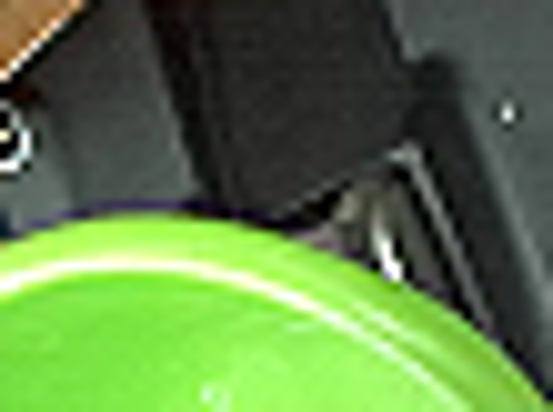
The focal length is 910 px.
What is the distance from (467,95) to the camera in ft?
1.71

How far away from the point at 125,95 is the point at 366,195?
11.59 inches

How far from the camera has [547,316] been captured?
0.48m

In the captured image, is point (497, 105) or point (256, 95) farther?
point (256, 95)

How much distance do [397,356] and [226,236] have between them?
0.104 feet

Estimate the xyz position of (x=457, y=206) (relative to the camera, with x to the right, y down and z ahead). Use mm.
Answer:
(100, -1, 498)

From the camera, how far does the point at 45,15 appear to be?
1.19m

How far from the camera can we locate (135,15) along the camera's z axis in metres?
0.71

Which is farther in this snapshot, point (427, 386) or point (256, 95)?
point (256, 95)

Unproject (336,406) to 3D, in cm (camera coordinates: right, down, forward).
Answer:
(1.1, 3.7, 16.7)

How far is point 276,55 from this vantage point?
0.67m

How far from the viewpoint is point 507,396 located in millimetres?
126

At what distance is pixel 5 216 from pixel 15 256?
2.265ft

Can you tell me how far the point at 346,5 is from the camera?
621 millimetres

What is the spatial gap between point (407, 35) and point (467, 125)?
0.07m

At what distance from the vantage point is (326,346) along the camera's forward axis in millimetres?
164

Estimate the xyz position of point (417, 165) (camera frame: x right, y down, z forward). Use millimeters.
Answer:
(78, -23, 501)

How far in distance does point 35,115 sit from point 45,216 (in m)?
0.08

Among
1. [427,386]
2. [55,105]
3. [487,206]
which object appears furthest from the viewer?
[55,105]

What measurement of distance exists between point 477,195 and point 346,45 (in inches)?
6.68

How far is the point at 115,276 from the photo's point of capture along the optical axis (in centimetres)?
15.0

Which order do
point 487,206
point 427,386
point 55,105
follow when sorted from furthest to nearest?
point 55,105 > point 487,206 > point 427,386

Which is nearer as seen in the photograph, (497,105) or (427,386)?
(427,386)
